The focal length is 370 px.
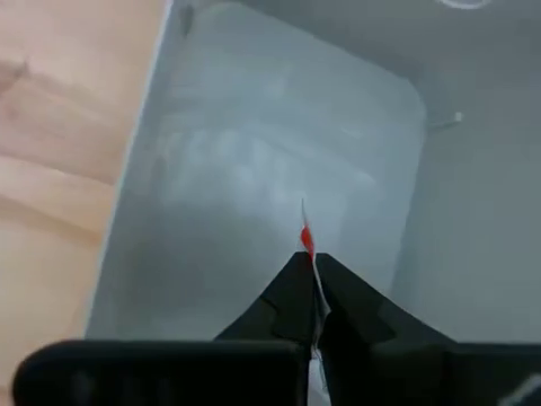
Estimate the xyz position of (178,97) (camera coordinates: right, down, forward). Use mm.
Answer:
(-36, -42, 145)

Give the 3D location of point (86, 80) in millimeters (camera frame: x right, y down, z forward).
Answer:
(-68, -45, 136)

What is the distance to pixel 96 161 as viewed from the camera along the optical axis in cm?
13.7

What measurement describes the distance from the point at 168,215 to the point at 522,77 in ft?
0.476

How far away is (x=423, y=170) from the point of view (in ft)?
0.586

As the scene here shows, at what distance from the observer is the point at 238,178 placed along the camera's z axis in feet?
0.503

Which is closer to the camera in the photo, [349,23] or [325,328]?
[325,328]

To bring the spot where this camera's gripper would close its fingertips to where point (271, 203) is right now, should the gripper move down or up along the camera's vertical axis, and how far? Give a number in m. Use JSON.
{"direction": "up", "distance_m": 0.019}

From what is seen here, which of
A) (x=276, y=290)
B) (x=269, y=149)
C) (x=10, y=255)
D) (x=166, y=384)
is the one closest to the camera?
(x=166, y=384)

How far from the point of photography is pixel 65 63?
0.439 ft

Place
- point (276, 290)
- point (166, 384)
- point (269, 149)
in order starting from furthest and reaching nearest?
point (269, 149)
point (276, 290)
point (166, 384)

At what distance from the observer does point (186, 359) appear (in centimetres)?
3.4

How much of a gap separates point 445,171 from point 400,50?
0.058 meters

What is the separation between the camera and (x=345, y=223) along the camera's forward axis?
0.556 ft

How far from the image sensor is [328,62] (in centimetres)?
16.4

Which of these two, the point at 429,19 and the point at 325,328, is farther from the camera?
the point at 429,19

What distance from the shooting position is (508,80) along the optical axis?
14.0 centimetres

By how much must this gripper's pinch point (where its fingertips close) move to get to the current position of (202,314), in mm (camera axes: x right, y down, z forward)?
(-40, 26, 41)

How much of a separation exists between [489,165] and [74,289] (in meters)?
0.169

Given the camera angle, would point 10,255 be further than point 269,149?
No

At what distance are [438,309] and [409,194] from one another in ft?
0.189

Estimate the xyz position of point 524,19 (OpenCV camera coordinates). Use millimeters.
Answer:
(86, -62, 121)

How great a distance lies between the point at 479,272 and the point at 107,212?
14.4 centimetres

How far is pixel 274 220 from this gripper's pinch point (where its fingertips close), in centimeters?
5.2

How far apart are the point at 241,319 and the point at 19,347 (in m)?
0.110

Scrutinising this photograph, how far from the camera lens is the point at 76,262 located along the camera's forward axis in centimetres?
13.6

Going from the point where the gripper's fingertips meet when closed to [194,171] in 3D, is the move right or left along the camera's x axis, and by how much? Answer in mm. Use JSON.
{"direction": "left", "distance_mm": 43}
